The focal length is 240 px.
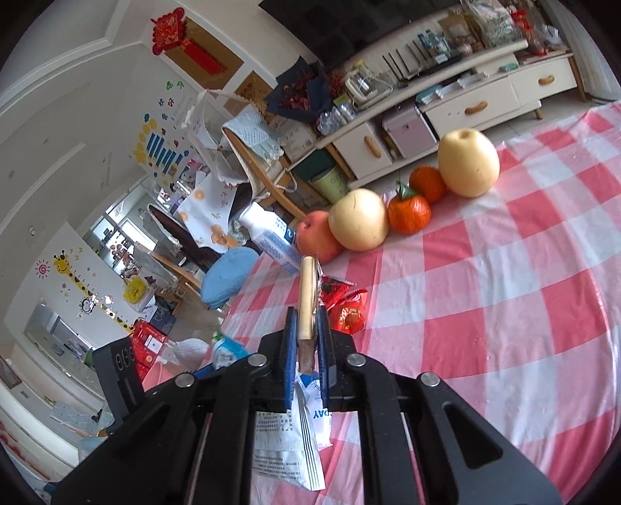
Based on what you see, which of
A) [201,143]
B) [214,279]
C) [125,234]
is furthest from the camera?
[125,234]

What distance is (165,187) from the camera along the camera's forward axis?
247.7 centimetres

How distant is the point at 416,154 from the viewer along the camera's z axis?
1.090 m

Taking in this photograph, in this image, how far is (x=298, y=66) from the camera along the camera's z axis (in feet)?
3.760

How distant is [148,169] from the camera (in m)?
2.316

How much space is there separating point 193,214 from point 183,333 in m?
1.617

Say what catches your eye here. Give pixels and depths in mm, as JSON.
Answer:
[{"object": "tan square pack", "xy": [307, 295], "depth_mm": 121}]

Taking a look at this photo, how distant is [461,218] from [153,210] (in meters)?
1.536

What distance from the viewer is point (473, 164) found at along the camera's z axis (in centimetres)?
19.4

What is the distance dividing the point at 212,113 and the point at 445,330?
2.053 m

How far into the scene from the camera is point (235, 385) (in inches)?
2.47

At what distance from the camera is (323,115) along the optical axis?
1173 mm

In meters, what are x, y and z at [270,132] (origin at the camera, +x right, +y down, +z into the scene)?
(-0.242, -0.804, 1.423)

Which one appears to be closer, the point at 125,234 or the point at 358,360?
the point at 358,360

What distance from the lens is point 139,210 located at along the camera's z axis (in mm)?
4021

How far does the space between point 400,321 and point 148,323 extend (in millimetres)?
3351

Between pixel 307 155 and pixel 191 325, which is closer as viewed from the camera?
pixel 307 155

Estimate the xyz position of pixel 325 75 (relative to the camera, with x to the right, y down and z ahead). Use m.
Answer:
(0.110, -1.045, 1.114)
